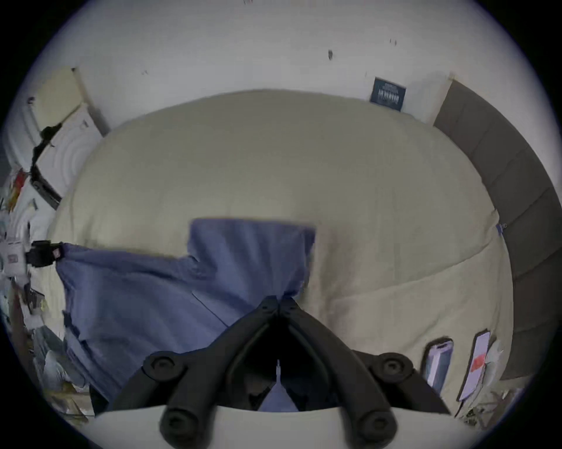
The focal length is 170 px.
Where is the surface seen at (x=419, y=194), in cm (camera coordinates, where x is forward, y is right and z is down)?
(26.6, 29.1, -6.4)

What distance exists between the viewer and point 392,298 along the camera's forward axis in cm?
18.7

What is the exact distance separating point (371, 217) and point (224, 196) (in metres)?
0.249

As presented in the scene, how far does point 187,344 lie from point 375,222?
0.322 meters

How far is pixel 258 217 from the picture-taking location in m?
0.250

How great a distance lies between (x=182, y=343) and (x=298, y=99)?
74.1 centimetres

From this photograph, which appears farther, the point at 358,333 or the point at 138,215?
the point at 138,215

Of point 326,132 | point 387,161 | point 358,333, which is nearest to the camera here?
point 358,333

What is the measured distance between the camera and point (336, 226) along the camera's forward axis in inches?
9.48

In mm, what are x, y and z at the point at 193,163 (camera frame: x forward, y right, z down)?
(320, -193, -135)

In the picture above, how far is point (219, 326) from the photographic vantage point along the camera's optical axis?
0.521 feet

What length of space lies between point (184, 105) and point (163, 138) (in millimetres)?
381

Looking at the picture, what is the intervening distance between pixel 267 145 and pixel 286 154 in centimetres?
5.5

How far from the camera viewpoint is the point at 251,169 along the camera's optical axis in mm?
301

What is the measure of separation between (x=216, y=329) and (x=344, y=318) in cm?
15.7

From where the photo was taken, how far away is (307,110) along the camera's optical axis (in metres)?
0.444

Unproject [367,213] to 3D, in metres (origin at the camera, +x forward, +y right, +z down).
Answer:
(0.250, 0.142, -0.019)

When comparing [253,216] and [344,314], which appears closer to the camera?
[344,314]

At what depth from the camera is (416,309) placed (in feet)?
0.567

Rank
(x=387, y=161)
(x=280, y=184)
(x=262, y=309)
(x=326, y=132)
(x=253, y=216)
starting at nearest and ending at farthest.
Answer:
(x=262, y=309) → (x=253, y=216) → (x=280, y=184) → (x=387, y=161) → (x=326, y=132)

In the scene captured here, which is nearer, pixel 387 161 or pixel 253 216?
pixel 253 216

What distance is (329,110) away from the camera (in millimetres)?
454

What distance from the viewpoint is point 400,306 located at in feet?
0.590
